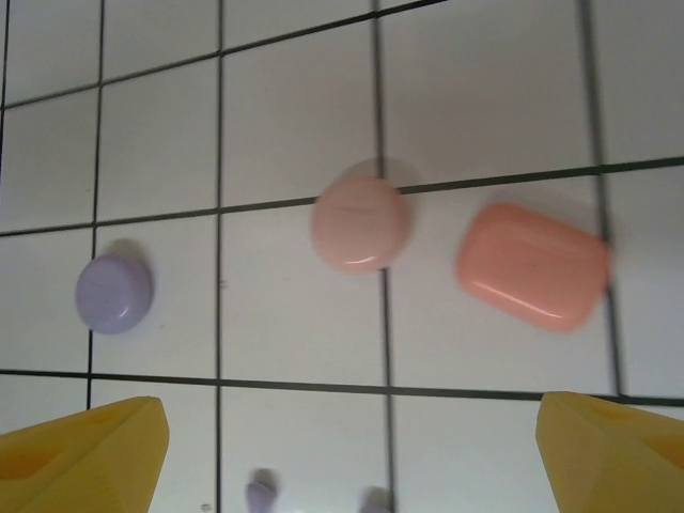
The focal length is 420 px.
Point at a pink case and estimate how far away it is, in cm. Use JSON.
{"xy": [360, 222], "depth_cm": 20.1}
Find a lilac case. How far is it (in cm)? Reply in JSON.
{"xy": [114, 291], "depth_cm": 25.1}
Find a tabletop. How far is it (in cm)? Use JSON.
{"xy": [299, 310], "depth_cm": 22.9}
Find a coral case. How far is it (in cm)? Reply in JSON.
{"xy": [533, 265], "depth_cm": 17.3}
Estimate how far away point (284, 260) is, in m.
0.234
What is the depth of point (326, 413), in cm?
21.9
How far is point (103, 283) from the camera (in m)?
0.252
